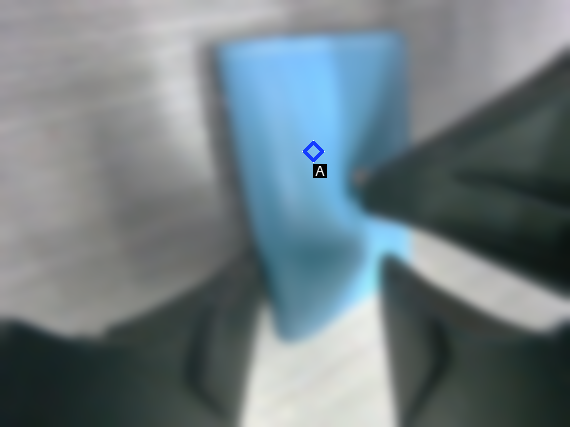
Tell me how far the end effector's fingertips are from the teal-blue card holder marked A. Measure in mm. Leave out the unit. 43
